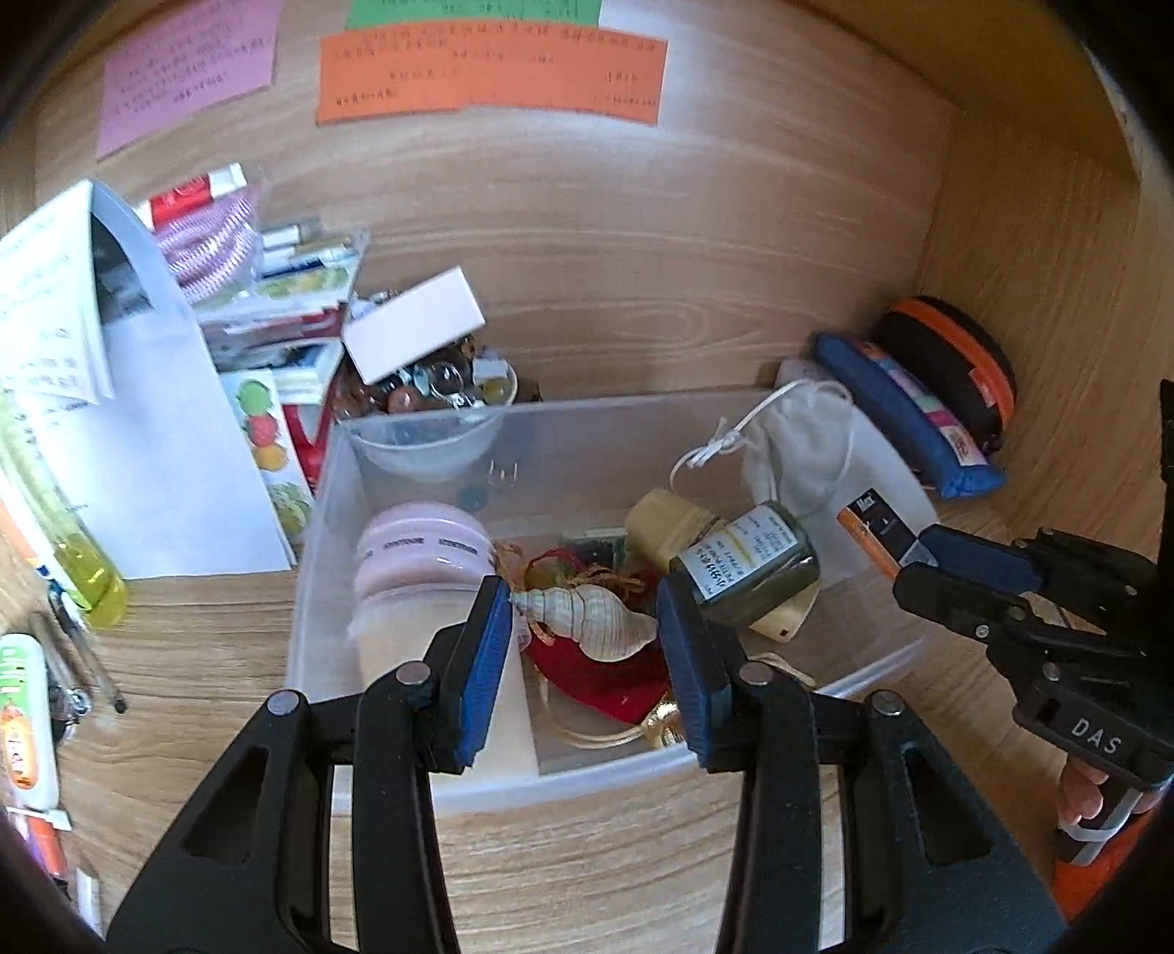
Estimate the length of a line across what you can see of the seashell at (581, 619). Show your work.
Physical size ~ 1.6 cm
Opposite edges: (570, 638), (602, 587)
Size in the image = sqrt((602 - 570)**2 + (638 - 587)**2) = 60 px
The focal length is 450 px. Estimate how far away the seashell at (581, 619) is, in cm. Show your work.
Depth = focal length * physical size / size in the image = 450 * 1.6 / 60 = 12.0 cm
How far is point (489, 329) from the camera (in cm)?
28.9
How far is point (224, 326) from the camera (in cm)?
13.3
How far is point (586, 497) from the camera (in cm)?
25.3
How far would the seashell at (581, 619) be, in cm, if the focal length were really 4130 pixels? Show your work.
Depth = focal length * physical size / size in the image = 4130 * 1.6 / 60 = 110.1 cm
